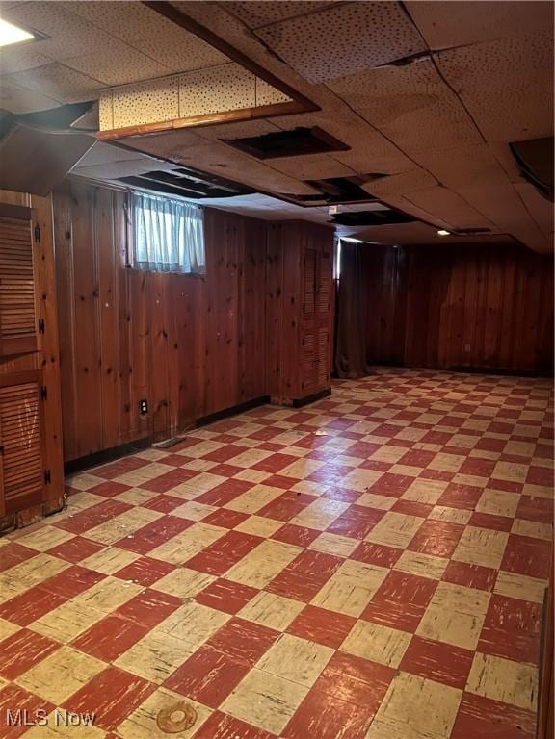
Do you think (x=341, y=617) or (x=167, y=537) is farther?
(x=167, y=537)

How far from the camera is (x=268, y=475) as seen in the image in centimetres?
390

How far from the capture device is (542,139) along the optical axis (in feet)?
7.67

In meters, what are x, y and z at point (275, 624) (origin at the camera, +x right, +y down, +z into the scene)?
(-0.01, 1.07, 2.20)

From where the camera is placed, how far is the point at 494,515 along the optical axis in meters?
3.30

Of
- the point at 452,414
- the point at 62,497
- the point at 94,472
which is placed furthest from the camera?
the point at 452,414

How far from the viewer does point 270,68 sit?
67.6 inches

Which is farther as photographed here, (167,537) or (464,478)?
(464,478)

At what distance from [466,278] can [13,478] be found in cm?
758

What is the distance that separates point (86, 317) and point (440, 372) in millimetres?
6411

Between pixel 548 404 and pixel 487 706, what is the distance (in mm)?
5421

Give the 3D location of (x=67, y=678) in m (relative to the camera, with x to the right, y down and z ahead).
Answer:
(-0.75, 1.11, 1.88)

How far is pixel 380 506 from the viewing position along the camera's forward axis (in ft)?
11.1

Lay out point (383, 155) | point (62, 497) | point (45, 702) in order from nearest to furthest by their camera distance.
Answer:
point (45, 702) < point (383, 155) < point (62, 497)

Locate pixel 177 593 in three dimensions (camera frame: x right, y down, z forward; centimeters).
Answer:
(-46, 103, 241)

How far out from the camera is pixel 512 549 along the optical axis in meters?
2.87

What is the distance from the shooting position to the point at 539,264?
26.6ft

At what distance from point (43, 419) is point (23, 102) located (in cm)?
167

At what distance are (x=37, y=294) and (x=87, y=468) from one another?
1564 millimetres

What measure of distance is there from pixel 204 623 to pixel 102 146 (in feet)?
7.88

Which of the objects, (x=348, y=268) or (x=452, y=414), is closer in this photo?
(x=452, y=414)

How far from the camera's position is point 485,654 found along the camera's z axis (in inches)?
80.5

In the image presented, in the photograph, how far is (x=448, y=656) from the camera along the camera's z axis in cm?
203
